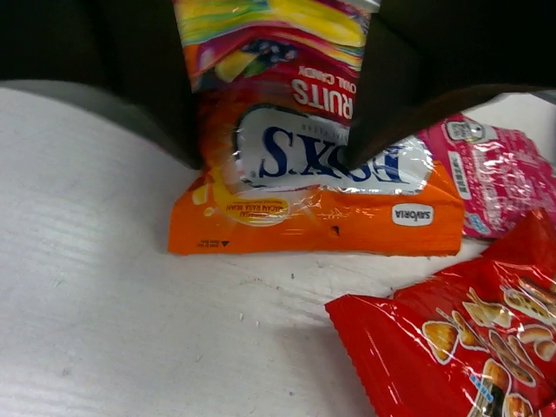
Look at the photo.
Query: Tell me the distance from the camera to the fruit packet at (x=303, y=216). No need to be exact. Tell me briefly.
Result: The fruit packet at (x=303, y=216) sits about 132 mm away.
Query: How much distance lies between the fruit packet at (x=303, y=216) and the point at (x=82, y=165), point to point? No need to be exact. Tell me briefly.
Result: The distance is about 88 mm.
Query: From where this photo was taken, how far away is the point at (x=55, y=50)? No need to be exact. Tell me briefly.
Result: Close to 51 mm.
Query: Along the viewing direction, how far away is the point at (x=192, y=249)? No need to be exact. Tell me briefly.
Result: It's 123 mm away.
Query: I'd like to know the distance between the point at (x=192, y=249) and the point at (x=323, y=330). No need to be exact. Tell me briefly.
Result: That's roughly 57 mm.
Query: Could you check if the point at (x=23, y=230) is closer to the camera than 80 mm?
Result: No
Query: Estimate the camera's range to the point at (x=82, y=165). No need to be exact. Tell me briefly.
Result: Approximately 131 mm.
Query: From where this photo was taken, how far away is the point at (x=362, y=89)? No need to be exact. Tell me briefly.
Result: It's 118 mm away.
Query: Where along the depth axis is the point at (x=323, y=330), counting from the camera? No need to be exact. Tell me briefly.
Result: Roughly 128 mm.
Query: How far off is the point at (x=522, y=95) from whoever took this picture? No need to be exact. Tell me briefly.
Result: The depth is 259 mm.
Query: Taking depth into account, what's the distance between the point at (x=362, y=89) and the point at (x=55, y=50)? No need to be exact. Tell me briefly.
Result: That's roughly 94 mm.
